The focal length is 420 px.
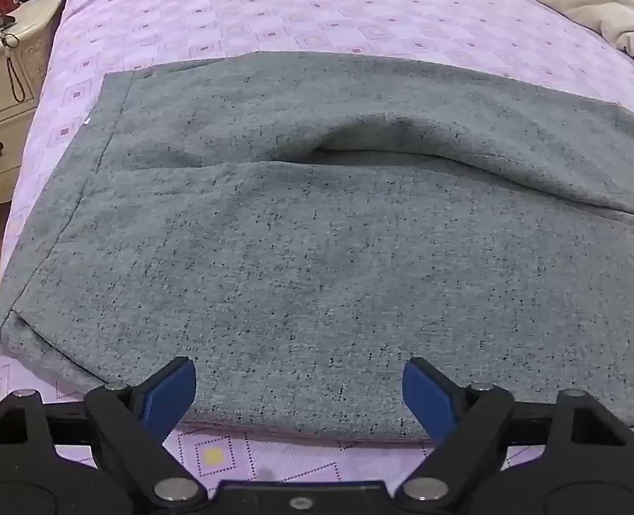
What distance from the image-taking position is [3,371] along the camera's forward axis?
0.792 ft

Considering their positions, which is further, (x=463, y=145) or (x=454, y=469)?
(x=463, y=145)

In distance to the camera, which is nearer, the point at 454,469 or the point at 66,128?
the point at 454,469

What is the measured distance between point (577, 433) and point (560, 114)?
0.43m

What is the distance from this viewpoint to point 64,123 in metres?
0.41

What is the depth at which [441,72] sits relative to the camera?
41.6 cm

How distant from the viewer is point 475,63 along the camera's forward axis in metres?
0.46

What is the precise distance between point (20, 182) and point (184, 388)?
382 millimetres

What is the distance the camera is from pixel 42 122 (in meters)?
0.42

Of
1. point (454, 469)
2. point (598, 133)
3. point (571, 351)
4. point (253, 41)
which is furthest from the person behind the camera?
point (253, 41)

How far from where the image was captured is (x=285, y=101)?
0.37m

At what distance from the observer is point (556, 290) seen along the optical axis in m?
0.27

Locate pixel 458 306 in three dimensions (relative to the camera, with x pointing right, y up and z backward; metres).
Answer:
(0.090, -0.031, -0.258)

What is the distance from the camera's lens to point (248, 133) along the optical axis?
1.061 feet

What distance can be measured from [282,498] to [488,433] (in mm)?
44

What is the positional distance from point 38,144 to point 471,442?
1.640ft

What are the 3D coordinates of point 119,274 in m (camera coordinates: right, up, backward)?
(-0.135, -0.011, -0.268)

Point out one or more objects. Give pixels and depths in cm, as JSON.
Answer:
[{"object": "pants", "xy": [298, 259], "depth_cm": 27.5}]
